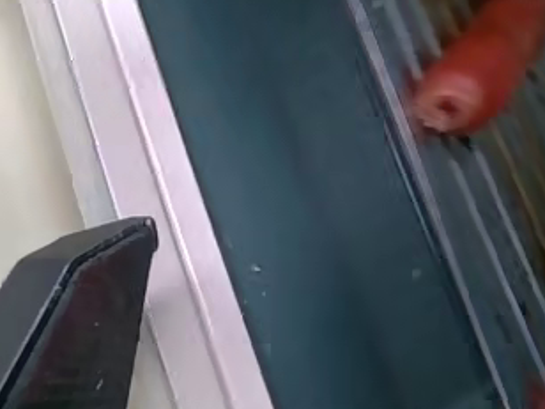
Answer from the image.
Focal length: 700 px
**How far does the camera sit from the spot at pixel (94, 406)? Report lengths in mm.**
77

**Compute the depth of the spot at pixel (105, 392) in camera coordinates. Report lengths in mm.**
79

**Could you figure out which of the spot at pixel (144, 289) and the spot at pixel (145, 202) is farther away?**
spot at pixel (145, 202)

**What's nearer the camera in this picture, the spot at pixel (149, 55) or the spot at pixel (18, 270)?**
spot at pixel (18, 270)

**In this picture, how far from the camera is the spot at pixel (76, 386)? Report lengths in mm.**
73

**Give the 3D distance separating the spot at pixel (145, 202) and the spot at pixel (76, 386). Report lengths in mm.**
56

